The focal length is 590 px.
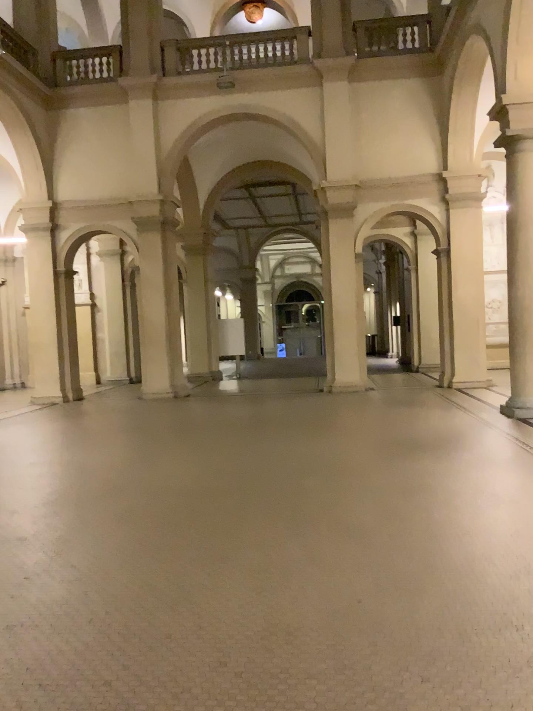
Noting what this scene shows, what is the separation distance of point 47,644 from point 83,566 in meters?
0.92

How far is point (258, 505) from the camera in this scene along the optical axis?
4.82 meters

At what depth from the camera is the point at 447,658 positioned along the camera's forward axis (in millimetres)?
2568

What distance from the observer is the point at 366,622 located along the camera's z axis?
290 centimetres

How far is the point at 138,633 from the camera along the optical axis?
9.46ft

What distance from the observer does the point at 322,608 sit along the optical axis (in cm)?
306

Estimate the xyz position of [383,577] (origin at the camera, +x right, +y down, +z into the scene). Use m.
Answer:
(0.68, 1.32, 3.39)

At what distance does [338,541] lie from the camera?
3.97 metres

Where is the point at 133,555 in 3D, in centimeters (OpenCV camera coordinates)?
(-87, 137, 389)

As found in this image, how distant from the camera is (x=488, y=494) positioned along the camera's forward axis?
4797mm

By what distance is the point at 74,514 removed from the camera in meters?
4.77

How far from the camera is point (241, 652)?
8.75 feet

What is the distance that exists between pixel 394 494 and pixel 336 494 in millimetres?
483

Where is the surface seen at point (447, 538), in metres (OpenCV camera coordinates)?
(1.21, 1.27, 3.94)
